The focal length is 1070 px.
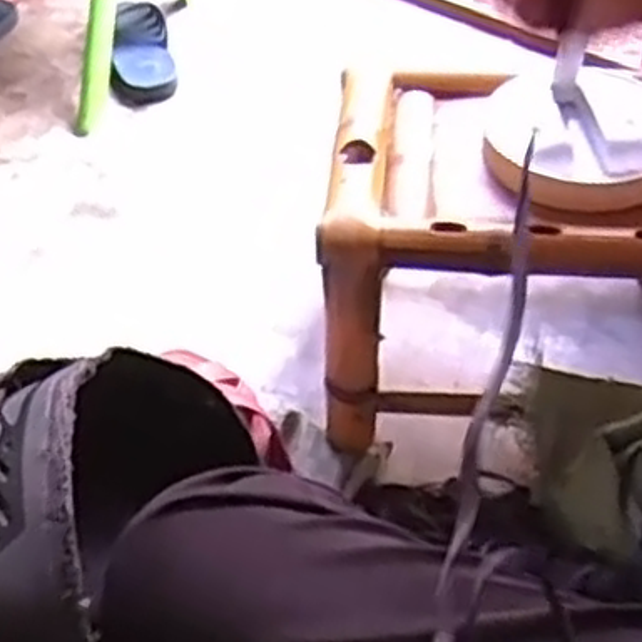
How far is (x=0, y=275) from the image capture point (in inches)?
47.86

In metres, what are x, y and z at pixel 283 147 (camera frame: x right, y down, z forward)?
(-0.048, -0.220, 1.344)

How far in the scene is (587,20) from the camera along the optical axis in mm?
501

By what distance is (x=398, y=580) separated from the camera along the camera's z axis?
40.9cm

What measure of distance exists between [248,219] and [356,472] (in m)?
0.400

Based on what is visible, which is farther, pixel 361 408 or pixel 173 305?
pixel 173 305

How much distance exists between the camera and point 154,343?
44.29 inches

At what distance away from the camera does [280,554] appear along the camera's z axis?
0.420 meters

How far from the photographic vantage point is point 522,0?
50.0 cm

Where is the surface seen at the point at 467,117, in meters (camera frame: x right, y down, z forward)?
(0.133, -0.184, 0.963)

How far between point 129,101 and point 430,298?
0.542m

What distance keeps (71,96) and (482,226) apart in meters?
0.813

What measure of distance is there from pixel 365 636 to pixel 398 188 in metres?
0.562

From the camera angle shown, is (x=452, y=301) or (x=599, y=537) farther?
(x=452, y=301)

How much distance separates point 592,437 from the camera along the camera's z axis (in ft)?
2.937

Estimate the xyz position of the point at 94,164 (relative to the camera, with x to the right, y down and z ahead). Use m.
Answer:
(-0.298, -0.205, 1.382)

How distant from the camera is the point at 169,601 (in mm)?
413

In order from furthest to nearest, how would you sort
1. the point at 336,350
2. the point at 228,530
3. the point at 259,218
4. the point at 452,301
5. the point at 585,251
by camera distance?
the point at 259,218, the point at 452,301, the point at 336,350, the point at 585,251, the point at 228,530

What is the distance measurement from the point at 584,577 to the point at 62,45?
1107mm

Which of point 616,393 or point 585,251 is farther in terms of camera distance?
point 616,393

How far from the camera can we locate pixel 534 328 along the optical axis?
1114 millimetres

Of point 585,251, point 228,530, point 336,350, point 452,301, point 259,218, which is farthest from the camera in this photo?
point 259,218

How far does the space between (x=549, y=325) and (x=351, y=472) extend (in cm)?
26.6
